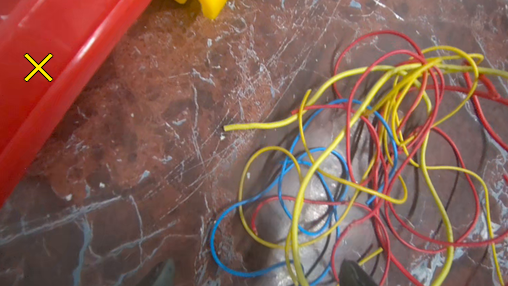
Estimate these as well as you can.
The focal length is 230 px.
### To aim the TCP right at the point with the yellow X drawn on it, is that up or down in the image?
up

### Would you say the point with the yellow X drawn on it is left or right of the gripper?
left

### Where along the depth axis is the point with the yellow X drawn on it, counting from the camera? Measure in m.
0.08

